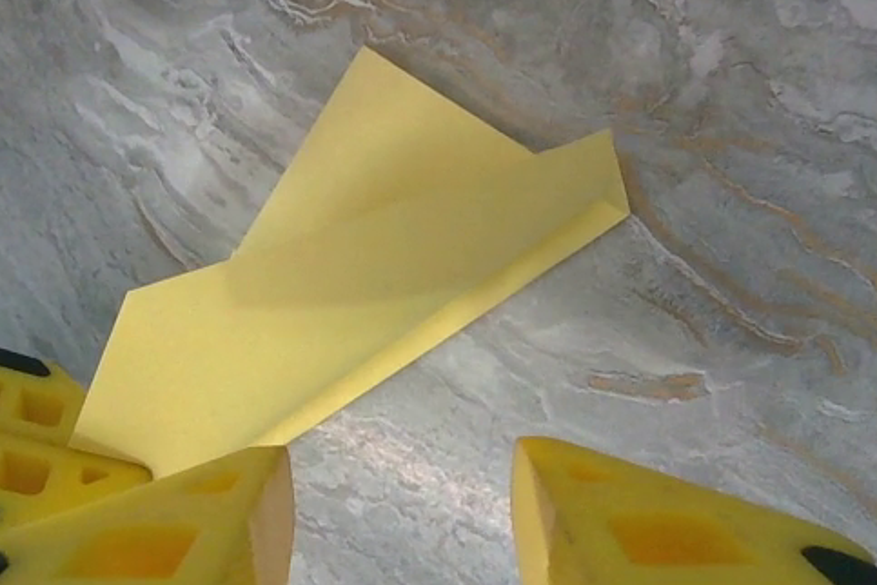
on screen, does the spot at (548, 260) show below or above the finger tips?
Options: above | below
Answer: above
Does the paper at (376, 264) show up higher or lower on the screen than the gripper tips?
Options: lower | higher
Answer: higher
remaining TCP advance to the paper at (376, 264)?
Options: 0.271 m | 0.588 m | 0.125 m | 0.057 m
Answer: 0.057 m
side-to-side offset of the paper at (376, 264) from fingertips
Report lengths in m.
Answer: Left: 0.005 m.
